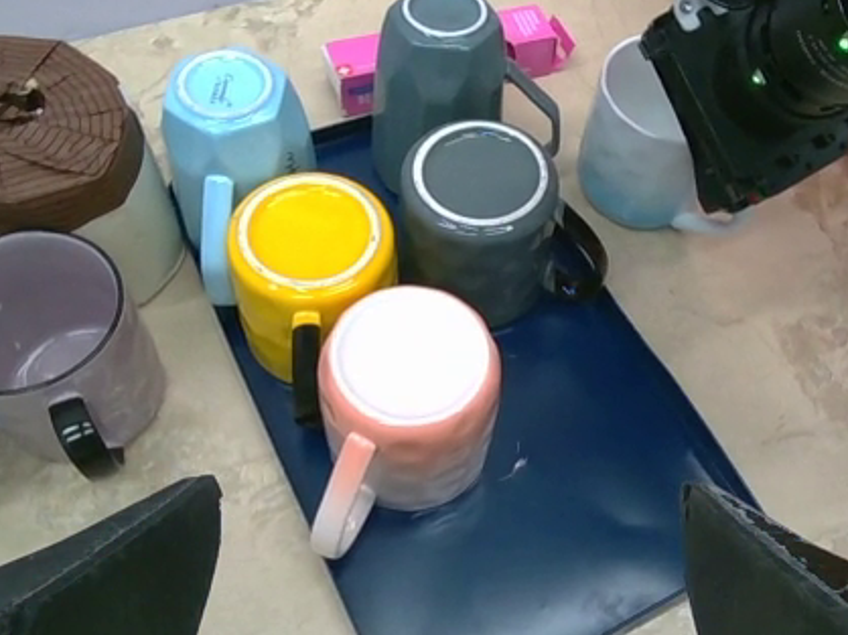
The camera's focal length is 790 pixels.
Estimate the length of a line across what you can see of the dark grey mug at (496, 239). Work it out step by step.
True size: about 11.3 cm
Opposite edges: (458, 121), (520, 314)
Apparent size = sqrt((520 - 458)^2 + (314 - 121)^2) = 203 px
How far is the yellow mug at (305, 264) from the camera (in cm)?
42.5
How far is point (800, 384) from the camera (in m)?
0.471
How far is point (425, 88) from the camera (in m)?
0.435
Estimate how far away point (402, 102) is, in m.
0.449
